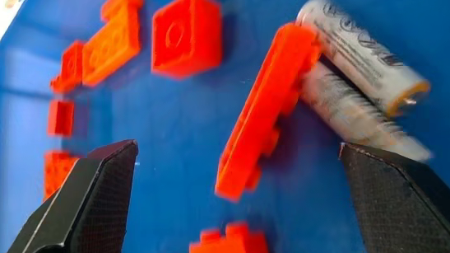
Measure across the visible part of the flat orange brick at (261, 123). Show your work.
Actual size ≈ 7.2 cm
Opposite edges: (228, 198), (306, 26)
Size in the image = √((306 − 228)² + (198 − 26)²) = 189 px
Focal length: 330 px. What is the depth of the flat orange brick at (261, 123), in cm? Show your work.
Distance = focal length × actual size / size in the image = 330 × 7.2 / 189 = 12.6 cm
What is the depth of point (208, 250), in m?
0.13
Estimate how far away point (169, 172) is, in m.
0.19
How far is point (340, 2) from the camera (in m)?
0.13
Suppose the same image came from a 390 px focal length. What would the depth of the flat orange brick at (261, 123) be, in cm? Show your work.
Distance = focal length × actual size / size in the image = 390 × 7.2 / 189 = 14.9 cm
